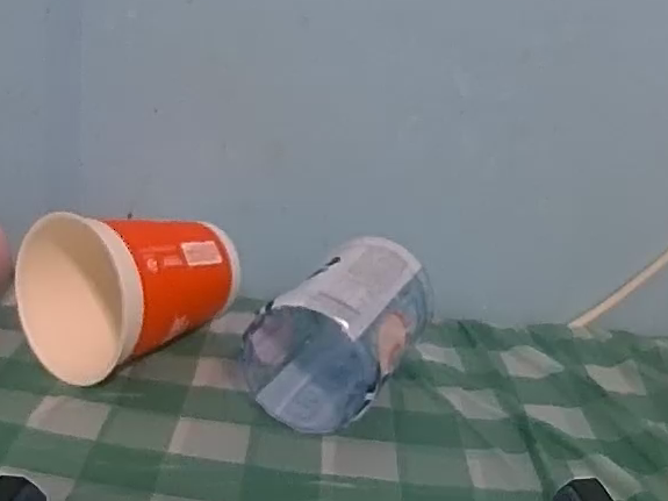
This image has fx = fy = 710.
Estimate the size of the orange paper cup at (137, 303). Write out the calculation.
True span ~ 12.0 cm
Edge pixels: (15, 295), (223, 309)
Span in pixels = sqrt((223 - 15)**2 + (309 - 295)**2) = 208 px
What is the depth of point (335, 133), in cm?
45.6
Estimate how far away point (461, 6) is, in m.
0.437
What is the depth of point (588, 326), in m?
0.516
